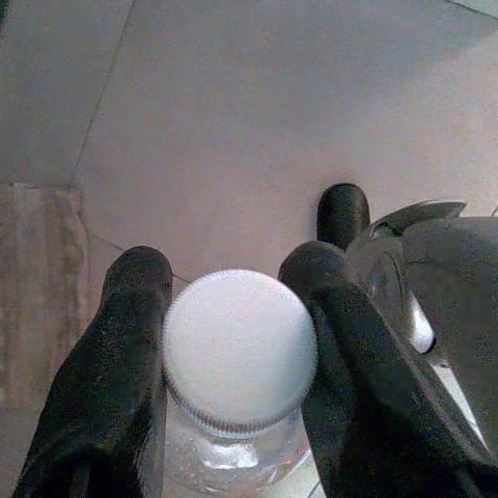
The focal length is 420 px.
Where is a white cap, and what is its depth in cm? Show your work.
Location: (240, 344)
Opposite edges: (240, 270), (240, 434)
Apparent size = 434 - 270 = 164 px
True size ≈ 2.9 cm
Depth = focal length * true size / apparent size = 420 * 2.9 / 164 = 7.4 cm
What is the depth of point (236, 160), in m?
0.61
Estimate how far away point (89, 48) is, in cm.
61.7
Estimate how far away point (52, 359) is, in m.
0.69
